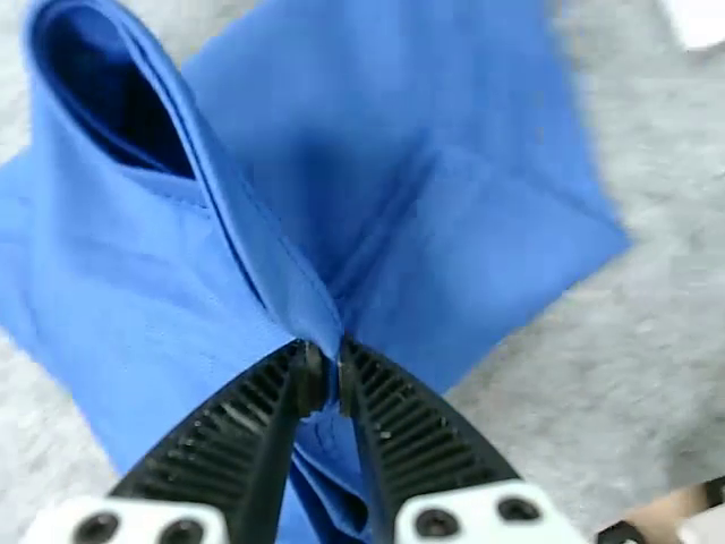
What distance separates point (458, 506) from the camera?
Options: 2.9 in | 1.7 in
2.9 in

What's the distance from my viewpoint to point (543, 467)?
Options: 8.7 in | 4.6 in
8.7 in

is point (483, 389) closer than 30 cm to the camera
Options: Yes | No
Yes

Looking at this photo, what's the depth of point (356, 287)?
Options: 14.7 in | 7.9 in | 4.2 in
7.9 in

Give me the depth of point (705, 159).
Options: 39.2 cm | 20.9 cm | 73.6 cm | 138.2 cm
20.9 cm

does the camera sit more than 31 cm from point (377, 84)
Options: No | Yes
No

